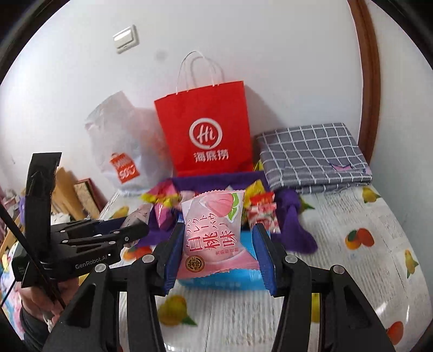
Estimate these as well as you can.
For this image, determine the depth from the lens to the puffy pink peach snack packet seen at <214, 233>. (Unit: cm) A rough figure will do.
Depth: 10 cm.

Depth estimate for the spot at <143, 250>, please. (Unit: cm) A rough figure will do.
Depth: 33 cm.

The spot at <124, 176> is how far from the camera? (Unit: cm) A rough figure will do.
About 47 cm.

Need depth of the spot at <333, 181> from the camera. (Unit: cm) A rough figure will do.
That's 35 cm.

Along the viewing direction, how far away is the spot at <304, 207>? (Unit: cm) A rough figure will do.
Around 35 cm.

